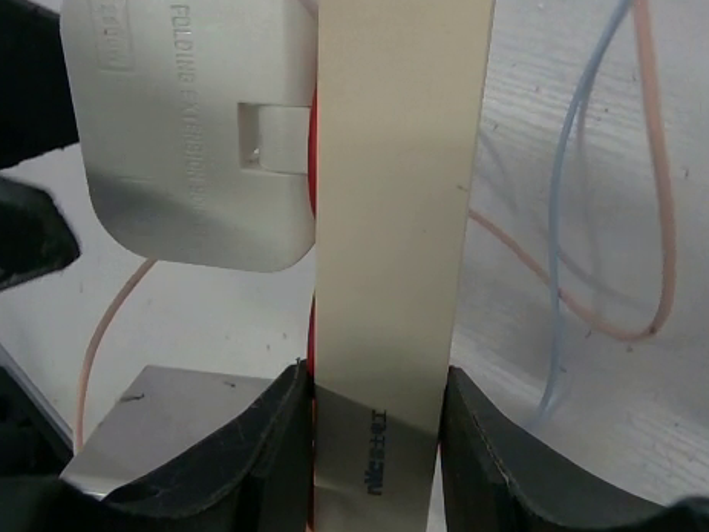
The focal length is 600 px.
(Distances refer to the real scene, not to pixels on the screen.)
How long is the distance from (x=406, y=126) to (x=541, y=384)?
0.17m

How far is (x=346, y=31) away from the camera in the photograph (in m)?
0.10

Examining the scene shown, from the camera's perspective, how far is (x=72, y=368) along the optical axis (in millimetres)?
496

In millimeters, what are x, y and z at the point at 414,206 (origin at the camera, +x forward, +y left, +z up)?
(109, -11, 11)

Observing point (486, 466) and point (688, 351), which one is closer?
point (486, 466)

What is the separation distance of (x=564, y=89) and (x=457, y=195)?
15.9 cm

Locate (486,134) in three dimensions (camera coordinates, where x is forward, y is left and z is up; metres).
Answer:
(0.262, -0.057, 0.057)

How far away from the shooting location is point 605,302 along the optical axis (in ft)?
0.75

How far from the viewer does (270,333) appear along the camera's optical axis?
34.6 cm

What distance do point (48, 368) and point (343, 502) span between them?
18.24 inches

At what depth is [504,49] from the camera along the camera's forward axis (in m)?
0.26

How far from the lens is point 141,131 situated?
5.38 inches

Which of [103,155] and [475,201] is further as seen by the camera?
[475,201]

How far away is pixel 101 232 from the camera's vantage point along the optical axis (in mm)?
465

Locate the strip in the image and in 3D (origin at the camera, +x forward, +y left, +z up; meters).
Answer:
(401, 161), at (0.106, -0.008, 0.018)

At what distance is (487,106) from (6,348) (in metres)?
0.52

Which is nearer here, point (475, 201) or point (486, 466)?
point (486, 466)

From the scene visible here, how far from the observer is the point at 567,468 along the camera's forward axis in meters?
0.09
